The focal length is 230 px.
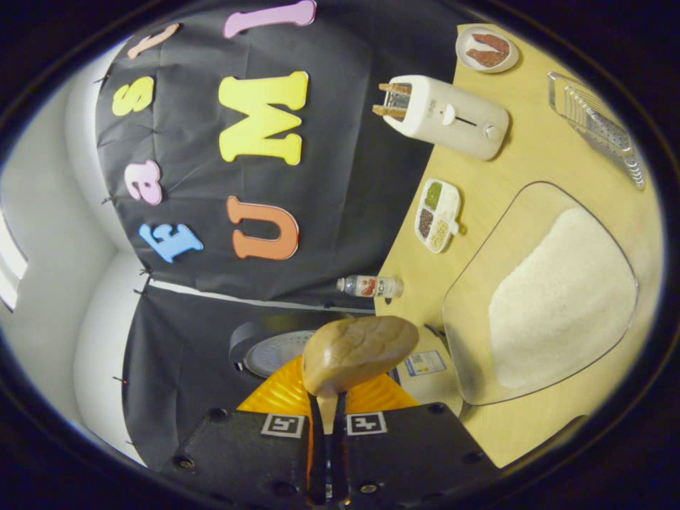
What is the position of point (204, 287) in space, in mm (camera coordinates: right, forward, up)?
(-706, 1029, -195)

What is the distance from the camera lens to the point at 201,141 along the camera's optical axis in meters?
0.59

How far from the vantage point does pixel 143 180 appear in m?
0.65

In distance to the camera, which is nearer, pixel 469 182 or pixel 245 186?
pixel 469 182

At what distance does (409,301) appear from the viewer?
1.950 feet

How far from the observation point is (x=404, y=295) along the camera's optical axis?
632 mm

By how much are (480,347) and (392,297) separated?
435 millimetres

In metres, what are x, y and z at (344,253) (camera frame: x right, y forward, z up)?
(0.018, 0.887, 0.008)

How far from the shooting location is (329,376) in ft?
0.25

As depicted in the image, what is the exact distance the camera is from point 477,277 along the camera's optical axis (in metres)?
0.33

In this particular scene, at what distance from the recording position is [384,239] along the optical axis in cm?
84.6

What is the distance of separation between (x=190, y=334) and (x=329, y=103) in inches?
56.24

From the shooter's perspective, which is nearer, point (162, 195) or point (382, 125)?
point (382, 125)

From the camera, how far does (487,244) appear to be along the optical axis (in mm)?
314

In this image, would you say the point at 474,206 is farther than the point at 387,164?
No

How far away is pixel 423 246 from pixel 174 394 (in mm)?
1409

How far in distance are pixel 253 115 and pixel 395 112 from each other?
1.600 ft
